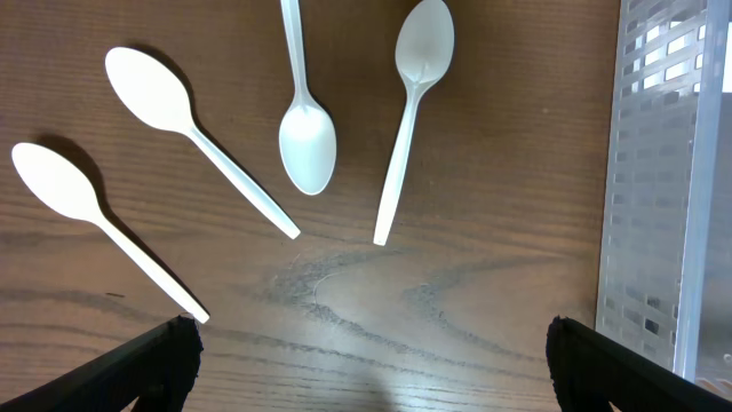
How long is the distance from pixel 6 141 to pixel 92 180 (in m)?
0.066

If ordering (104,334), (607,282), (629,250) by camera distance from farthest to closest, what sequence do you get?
(104,334) → (607,282) → (629,250)

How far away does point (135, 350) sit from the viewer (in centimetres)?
7.2

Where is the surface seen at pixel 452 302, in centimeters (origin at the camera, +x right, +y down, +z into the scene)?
(5.8, 6.7, 25.7)

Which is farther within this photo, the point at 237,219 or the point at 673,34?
the point at 237,219

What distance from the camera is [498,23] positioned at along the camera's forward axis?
245 millimetres

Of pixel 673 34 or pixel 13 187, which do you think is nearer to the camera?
pixel 673 34

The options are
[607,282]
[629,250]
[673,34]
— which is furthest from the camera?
[607,282]

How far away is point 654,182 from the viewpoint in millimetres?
198

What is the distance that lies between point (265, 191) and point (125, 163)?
0.101 m

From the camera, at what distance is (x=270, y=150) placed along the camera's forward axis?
25.4 cm

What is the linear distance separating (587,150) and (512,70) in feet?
0.242

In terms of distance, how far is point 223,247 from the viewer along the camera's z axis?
0.259 m

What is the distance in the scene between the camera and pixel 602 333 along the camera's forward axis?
0.808ft

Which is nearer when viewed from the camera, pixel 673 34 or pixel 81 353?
pixel 673 34

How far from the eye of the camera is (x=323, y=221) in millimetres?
256

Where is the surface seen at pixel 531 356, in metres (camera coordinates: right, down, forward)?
(0.113, 0.105, 0.259)

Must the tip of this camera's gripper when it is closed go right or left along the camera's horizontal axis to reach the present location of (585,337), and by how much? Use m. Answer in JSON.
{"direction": "right", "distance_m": 0.048}

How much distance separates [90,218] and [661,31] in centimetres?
37.2

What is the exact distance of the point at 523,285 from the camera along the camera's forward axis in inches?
10.06

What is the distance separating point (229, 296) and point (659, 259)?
0.856ft

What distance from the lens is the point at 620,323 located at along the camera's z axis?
22.6 cm

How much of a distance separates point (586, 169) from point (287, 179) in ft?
0.665

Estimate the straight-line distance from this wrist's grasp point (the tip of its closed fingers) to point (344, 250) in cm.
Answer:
16.2

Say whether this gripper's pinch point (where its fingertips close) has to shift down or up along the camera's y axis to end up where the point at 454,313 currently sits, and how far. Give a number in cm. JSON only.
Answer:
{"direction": "down", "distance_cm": 4.0}

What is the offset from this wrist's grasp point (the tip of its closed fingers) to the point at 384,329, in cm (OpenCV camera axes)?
(1.2, 5.2, 16.4)

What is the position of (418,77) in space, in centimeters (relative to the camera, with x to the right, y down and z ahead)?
(3.2, -8.5, 24.3)
